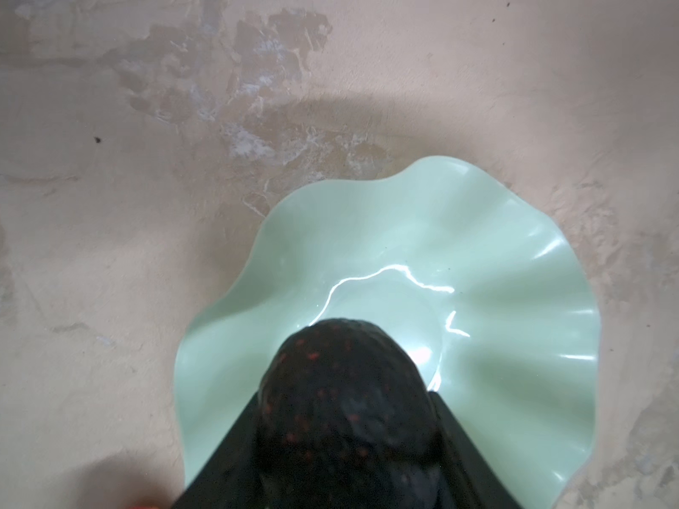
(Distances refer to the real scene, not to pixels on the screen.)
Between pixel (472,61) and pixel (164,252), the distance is 239 mm.
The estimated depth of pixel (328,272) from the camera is 181 mm.
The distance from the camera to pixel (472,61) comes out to 198 mm.
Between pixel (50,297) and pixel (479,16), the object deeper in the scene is pixel (479,16).
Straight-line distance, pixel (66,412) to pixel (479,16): 359 mm.
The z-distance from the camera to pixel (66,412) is 176 mm.
